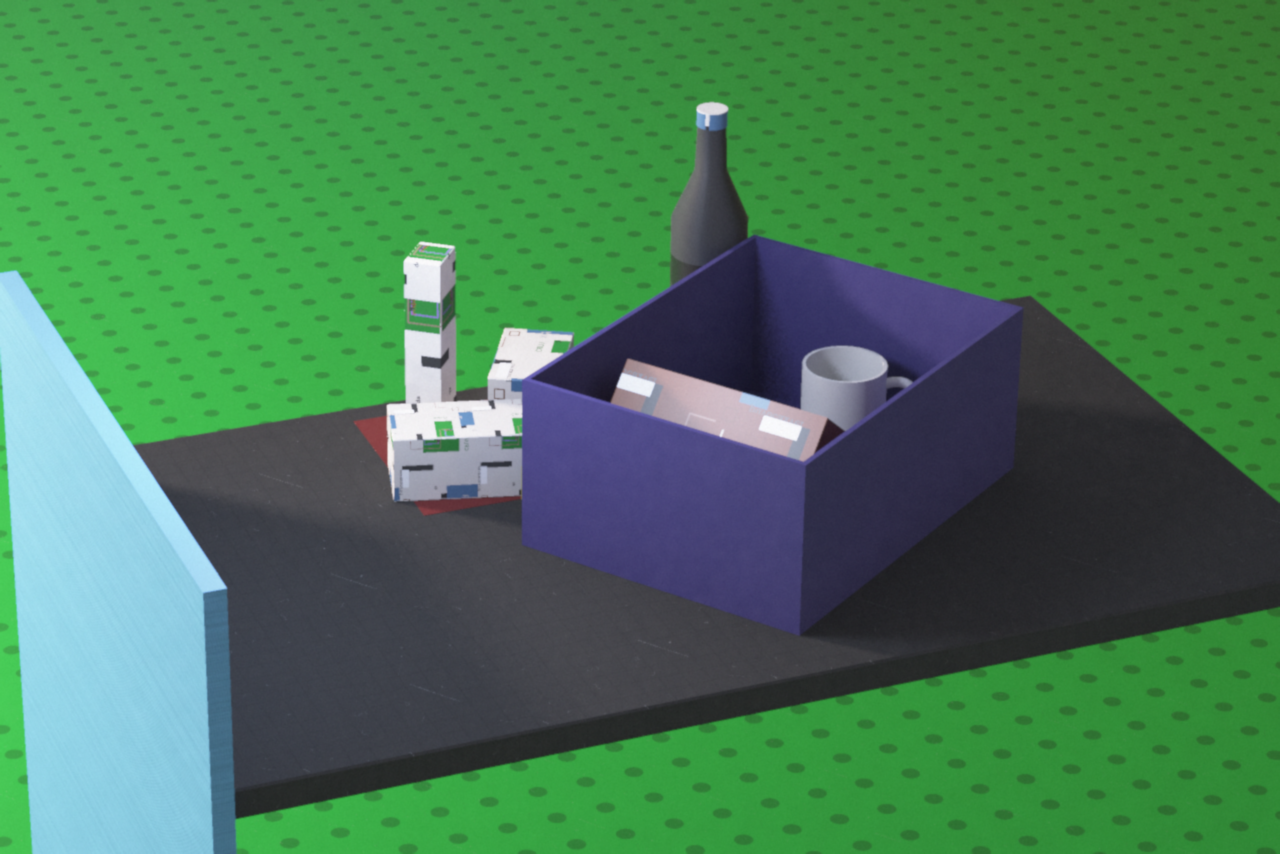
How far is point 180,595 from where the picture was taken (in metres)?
3.213

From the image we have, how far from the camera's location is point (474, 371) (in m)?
5.473

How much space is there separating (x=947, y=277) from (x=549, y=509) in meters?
2.266

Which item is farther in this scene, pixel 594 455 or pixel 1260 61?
pixel 1260 61

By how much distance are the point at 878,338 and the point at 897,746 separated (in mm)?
898

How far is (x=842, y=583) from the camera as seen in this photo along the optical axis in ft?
11.606

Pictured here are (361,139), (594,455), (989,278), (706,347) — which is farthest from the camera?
(361,139)

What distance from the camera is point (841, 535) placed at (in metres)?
3.510

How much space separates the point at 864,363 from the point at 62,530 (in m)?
0.789

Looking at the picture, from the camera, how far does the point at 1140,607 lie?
354.7 centimetres

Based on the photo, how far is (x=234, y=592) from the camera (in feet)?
11.637

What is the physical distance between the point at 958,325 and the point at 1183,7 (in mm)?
3190

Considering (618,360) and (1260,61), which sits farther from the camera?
(1260,61)

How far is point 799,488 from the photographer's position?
342.8cm

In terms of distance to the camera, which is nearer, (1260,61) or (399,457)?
(399,457)

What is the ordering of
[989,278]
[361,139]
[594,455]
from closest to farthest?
[594,455] < [989,278] < [361,139]

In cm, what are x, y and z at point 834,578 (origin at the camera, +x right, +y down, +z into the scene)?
(17.4, 13.6, 352.1)

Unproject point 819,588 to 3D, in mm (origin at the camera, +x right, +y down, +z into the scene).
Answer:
(160, 144, 3500)

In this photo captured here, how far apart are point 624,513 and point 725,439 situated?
0.146 m

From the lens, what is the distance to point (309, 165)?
241.26 inches

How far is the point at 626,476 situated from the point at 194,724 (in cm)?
50.3

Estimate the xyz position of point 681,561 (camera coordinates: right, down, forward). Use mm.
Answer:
(37, 121, 3535)

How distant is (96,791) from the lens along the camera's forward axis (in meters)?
3.640
